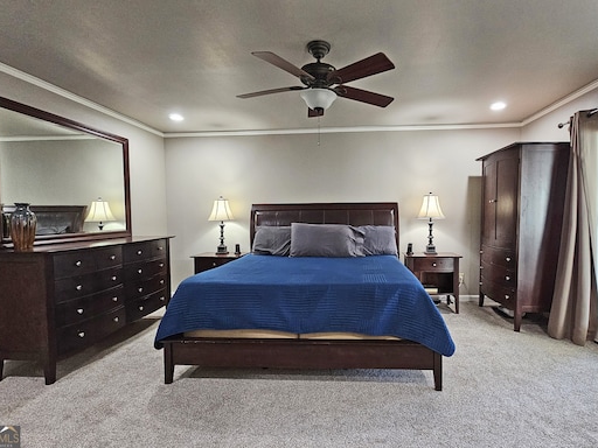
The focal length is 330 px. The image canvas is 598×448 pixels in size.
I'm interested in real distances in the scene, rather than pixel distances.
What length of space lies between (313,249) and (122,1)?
2789mm

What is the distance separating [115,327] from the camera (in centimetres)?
321

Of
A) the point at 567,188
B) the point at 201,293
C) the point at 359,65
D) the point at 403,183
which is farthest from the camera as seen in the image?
the point at 403,183

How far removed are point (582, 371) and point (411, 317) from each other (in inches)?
59.8

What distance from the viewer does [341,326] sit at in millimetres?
2305

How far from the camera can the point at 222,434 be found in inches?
75.5

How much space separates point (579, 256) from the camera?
284 centimetres

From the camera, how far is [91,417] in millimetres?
2173

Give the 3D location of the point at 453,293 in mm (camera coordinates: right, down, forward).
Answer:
(2006, 895, 4050)

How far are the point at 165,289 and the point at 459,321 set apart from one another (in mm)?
3479

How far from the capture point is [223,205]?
4.76 m

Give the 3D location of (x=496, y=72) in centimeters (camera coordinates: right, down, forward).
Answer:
(173, -132, 270)

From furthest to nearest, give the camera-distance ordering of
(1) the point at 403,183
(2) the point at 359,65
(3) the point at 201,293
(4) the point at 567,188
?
(1) the point at 403,183 → (4) the point at 567,188 → (3) the point at 201,293 → (2) the point at 359,65

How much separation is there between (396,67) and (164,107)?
2.64 meters

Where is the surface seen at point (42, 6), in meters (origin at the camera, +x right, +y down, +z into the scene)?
(-1.46, -1.25, 2.02)

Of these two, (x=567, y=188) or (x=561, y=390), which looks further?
(x=567, y=188)

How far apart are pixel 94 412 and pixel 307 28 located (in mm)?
2836

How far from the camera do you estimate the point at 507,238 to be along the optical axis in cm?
342

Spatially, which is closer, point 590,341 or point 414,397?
point 414,397

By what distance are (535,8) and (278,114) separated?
9.21 ft

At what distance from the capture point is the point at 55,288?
265 cm

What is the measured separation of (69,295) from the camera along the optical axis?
276 centimetres

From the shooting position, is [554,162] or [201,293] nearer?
[201,293]
